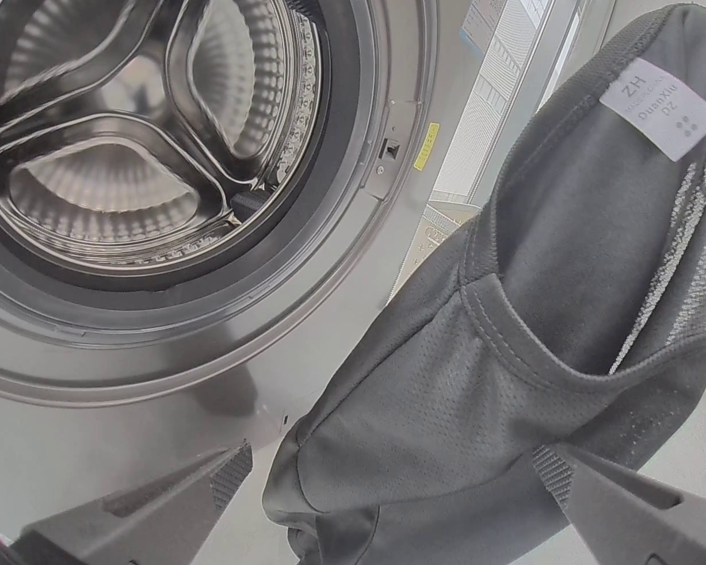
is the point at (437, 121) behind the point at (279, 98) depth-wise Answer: no
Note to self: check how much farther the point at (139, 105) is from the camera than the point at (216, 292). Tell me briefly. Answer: My estimate is 0.075 metres.
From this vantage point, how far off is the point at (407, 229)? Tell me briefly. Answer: About 0.380 metres.
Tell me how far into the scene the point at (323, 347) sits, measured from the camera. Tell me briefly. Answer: Its depth is about 0.400 metres.
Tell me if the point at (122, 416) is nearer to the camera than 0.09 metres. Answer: no
